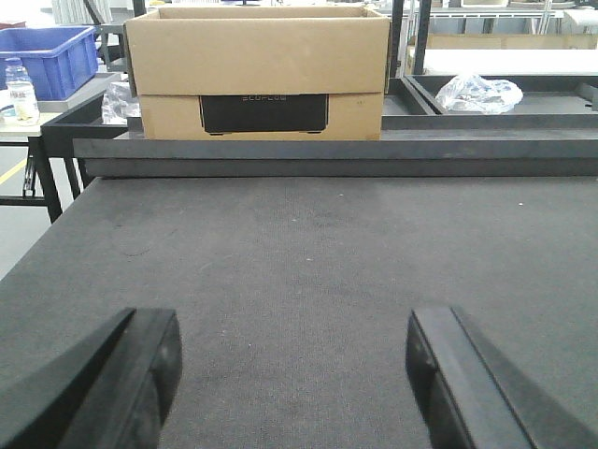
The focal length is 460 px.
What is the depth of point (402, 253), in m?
0.686
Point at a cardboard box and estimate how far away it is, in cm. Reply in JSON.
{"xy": [257, 65], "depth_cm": 84.6}
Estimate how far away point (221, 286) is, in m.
0.619
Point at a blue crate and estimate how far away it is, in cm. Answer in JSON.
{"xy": [51, 56], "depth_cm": 143.4}
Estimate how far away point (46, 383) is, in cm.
7.8
